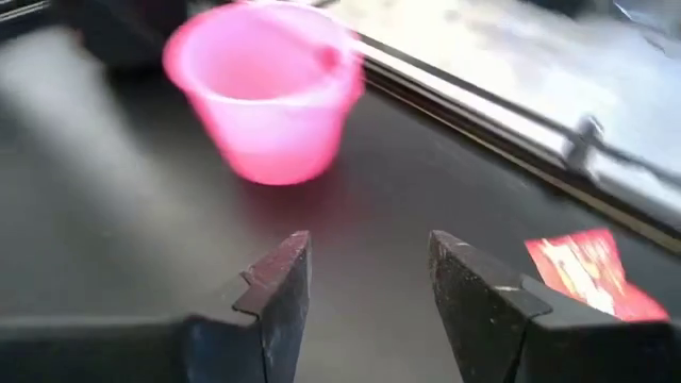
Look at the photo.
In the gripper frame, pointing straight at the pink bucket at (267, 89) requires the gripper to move up.
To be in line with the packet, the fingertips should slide 8 inches right.
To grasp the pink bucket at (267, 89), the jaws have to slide left.
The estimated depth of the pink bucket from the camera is 14 inches.
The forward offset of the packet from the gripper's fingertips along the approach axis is 6 inches.
